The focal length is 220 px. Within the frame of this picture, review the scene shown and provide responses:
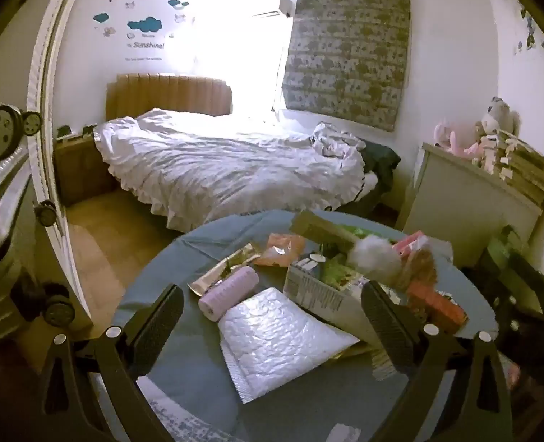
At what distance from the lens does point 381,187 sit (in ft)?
4.666

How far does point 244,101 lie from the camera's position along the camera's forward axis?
2.485 m

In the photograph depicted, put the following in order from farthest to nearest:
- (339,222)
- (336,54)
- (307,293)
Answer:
(336,54), (339,222), (307,293)

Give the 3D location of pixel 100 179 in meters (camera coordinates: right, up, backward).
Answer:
(-1.411, 0.345, -1.399)

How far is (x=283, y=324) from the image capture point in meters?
0.162

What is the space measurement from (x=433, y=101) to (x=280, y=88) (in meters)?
1.631

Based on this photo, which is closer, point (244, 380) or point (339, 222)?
point (244, 380)

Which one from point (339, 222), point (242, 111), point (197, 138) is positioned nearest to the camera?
point (339, 222)

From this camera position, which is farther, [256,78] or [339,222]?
[256,78]

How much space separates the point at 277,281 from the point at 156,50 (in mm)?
2447

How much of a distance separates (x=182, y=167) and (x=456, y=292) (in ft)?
3.097

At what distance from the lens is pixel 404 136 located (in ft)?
4.952

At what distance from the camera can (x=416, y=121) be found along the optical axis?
139.1cm

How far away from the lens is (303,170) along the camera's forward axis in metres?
0.802

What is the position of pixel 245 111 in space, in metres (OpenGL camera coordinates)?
(-0.327, 1.363, -2.497)

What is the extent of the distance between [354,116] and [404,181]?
0.712m

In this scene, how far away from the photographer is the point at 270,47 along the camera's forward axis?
2034 mm

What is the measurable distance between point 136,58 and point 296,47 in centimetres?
160.0

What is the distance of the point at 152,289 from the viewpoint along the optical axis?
0.200 metres

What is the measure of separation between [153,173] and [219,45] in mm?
2076

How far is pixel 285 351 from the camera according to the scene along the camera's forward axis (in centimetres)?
13.6

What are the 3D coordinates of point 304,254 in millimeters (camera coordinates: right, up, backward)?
(46, -46, -305)

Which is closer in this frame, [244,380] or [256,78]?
[244,380]
